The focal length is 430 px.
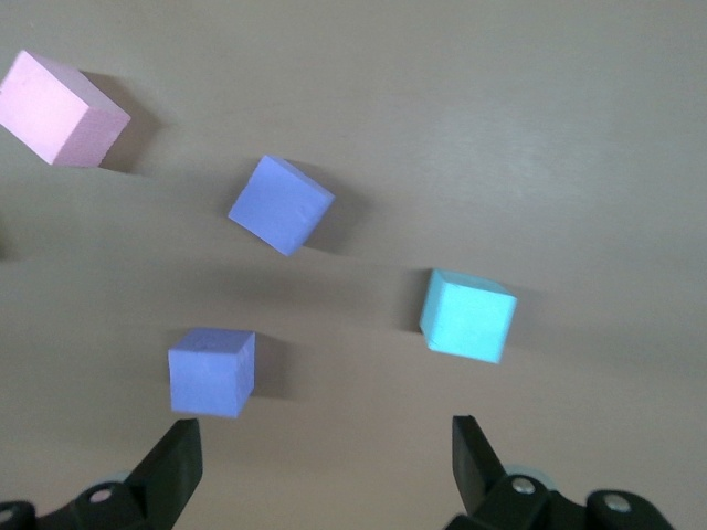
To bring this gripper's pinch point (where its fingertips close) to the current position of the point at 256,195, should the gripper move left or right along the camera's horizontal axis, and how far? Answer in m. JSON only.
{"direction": "left", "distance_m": 0.068}

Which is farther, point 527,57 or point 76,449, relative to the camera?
point 76,449

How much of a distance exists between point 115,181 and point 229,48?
16.5 cm

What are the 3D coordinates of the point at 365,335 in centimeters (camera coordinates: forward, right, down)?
(42.1, 0.9, 6.7)

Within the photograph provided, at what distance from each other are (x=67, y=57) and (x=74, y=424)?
37.2 centimetres

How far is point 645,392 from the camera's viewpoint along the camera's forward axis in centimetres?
41.7

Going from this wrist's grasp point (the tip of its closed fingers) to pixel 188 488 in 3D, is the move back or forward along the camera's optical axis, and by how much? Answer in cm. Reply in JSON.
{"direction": "back", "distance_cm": 2.4}

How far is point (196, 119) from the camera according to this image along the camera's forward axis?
390 mm

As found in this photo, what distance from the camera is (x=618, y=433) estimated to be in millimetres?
427

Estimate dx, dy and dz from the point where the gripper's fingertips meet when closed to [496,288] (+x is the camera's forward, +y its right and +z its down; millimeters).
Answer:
(201, 131, -41)

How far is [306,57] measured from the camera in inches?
14.74

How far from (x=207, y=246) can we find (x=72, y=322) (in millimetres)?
169

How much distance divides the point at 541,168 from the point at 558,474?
1.025 ft

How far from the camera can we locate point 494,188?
1.270 ft

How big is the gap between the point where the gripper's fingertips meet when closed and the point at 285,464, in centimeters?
33.5

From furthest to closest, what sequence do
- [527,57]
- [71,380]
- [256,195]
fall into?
[71,380], [527,57], [256,195]

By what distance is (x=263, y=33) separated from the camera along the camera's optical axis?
1.221 ft

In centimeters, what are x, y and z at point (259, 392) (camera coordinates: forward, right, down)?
(44.0, -10.0, 13.0)

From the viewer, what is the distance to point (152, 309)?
0.429 metres

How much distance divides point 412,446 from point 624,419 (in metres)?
0.214

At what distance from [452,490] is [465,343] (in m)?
0.199

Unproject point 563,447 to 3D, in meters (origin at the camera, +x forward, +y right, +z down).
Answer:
(0.433, 0.212, 0.185)

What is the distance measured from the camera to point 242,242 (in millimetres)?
410

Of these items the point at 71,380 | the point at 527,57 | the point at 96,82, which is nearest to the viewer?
the point at 527,57

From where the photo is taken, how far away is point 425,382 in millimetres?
428

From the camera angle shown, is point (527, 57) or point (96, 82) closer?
point (527, 57)

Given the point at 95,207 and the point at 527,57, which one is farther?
the point at 95,207
